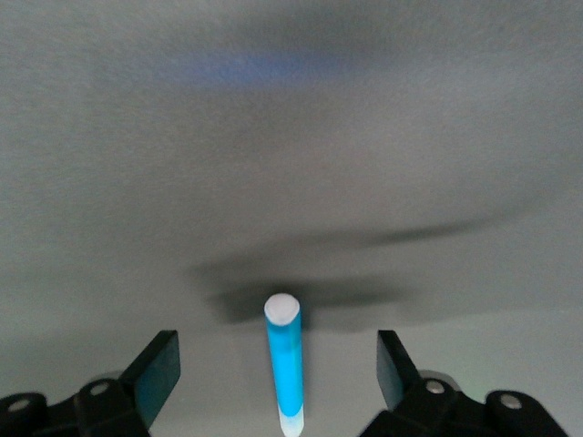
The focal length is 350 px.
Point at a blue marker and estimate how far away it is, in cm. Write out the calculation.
Location: (282, 307)
Edge pixels: (272, 367), (301, 363)
Span in the image = √((301 - 272)² + (367 - 363)²) = 29 px
True span ≈ 1.3 cm
Distance from the camera = focal length · true span / span in the image = 350 · 1.3 / 29 = 15.7 cm
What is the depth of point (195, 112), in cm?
10.0
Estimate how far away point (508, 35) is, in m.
0.086
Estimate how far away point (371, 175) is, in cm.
11.2
